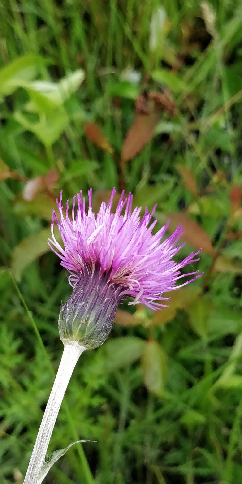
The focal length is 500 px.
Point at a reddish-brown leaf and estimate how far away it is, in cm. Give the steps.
Pixel: (189, 231)
Endpoints: (156, 212), (215, 251)
Apparent size = √((215 - 156)² + (251 - 212)²) = 71 px
True size ≈ 4.2 cm
Depth = focal length × true size / apparent size = 500 × 4.2 / 71 = 29.6 cm
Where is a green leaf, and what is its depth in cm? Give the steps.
Pixel: (54, 90)
Endpoints: (25, 104), (84, 77)
Apparent size = √((84 - 25)² + (104 - 77)²) = 65 px
True size ≈ 4.0 cm
Depth = focal length × true size / apparent size = 500 × 4.0 / 65 = 30.8 cm
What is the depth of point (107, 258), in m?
0.238
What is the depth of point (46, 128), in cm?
29.9
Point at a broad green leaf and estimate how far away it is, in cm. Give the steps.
Pixel: (154, 367)
Endpoints: (151, 340), (157, 394)
Apparent size = √((157 - 151)² + (394 - 340)²) = 54 px
True size ≈ 3.3 cm
Depth = focal length × true size / apparent size = 500 × 3.3 / 54 = 30.6 cm
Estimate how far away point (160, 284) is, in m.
0.244
